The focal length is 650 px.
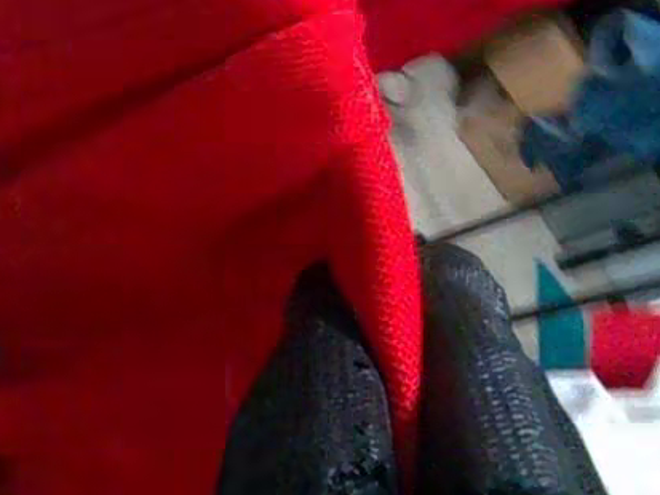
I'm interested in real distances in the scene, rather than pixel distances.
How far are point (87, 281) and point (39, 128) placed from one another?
2.8cm

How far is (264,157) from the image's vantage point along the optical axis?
80mm

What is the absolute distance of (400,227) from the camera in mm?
70

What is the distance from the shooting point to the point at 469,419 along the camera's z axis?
0.06 metres

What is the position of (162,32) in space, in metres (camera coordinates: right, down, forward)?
(-0.023, -0.029, 0.086)

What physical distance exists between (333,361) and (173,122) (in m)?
0.04

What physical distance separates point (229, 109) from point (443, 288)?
0.113ft

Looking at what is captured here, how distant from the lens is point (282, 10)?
0.254 ft

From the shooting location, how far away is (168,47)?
86 millimetres

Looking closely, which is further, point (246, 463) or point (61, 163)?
point (61, 163)

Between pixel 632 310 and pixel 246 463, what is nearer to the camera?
pixel 246 463

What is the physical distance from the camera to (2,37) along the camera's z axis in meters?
0.10

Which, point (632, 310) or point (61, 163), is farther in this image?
point (632, 310)

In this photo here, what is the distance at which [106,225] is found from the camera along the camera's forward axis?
100mm

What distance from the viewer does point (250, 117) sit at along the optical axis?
7.8 cm

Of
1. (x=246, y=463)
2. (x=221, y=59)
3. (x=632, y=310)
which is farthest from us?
(x=632, y=310)

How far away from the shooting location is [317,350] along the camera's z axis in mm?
64

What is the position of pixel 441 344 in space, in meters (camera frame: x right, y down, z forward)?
(0.011, 0.010, 0.066)

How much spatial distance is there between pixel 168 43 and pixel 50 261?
0.156 ft

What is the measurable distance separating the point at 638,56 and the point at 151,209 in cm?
93.9

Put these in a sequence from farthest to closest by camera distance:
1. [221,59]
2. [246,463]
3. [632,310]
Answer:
[632,310] > [221,59] > [246,463]

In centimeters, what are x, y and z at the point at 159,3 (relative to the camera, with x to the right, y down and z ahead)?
(-2.3, -3.3, 8.5)
